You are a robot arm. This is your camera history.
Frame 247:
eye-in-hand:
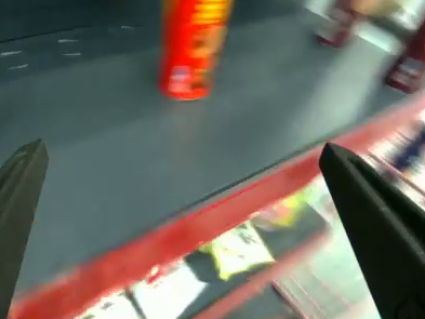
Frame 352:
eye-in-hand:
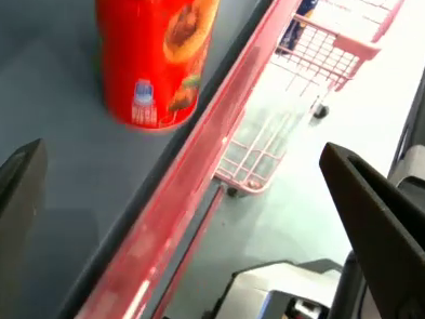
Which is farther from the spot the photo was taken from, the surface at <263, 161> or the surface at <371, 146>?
the surface at <371, 146>
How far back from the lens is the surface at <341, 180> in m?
around 0.120 metres
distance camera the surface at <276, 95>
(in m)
around 1.503 metres
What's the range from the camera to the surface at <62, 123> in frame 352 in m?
around 0.223 metres
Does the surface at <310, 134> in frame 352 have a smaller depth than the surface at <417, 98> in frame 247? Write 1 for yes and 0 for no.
0
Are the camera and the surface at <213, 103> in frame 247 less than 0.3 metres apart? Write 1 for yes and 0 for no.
0
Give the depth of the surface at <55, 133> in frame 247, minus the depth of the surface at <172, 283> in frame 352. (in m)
-0.653 metres
